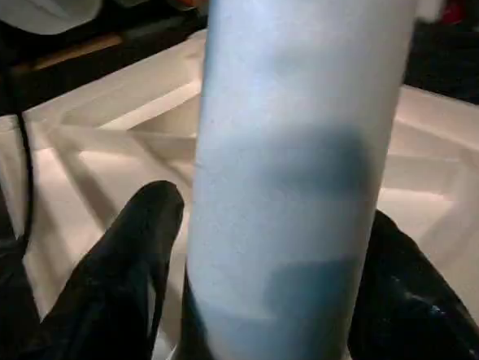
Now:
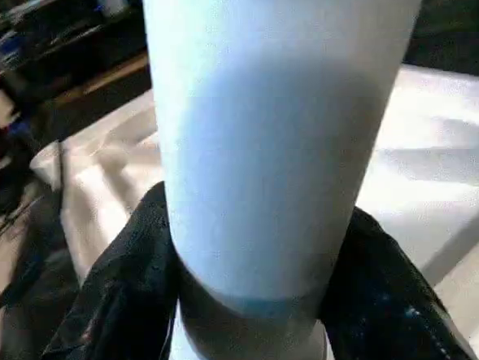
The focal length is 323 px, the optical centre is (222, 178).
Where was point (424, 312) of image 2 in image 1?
on the gripper
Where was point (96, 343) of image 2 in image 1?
on the gripper
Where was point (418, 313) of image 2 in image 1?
on the gripper
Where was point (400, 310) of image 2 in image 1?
on the gripper
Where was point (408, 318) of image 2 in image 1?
on the gripper
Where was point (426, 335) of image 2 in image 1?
on the gripper
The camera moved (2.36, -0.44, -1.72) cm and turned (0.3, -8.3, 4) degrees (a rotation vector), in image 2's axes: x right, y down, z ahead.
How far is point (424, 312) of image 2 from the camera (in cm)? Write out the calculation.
In image 1: it moves with the camera, so can't triangulate
Estimated depth ≈ 6.0 cm
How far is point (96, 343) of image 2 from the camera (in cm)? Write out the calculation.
In image 1: it moves with the camera, so can't triangulate
Estimated depth ≈ 5.4 cm
